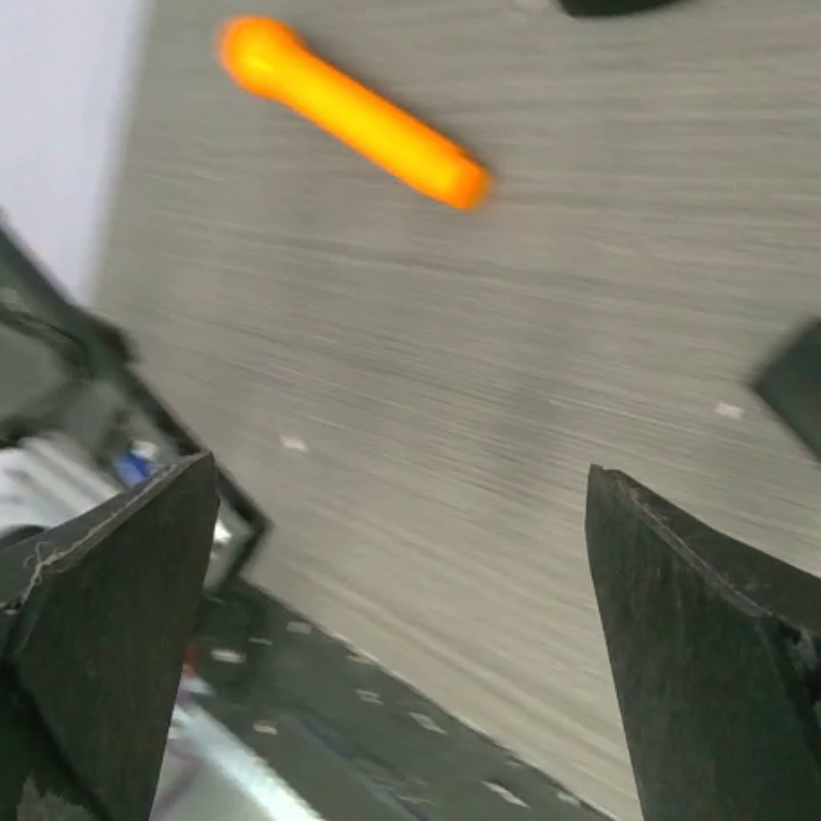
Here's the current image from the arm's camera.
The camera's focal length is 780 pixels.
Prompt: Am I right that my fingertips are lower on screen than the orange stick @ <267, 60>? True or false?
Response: True.

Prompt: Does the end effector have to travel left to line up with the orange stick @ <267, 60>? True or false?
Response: True.

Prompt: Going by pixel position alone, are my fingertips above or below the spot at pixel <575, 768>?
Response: In the picture, the fingertips are above the spot at pixel <575, 768>.

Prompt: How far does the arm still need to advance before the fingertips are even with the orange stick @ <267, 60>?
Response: Ignoring sideways offset, the orange stick @ <267, 60> is ahead of the fingertips along the gripper's pointing direction by 0.386 meters.

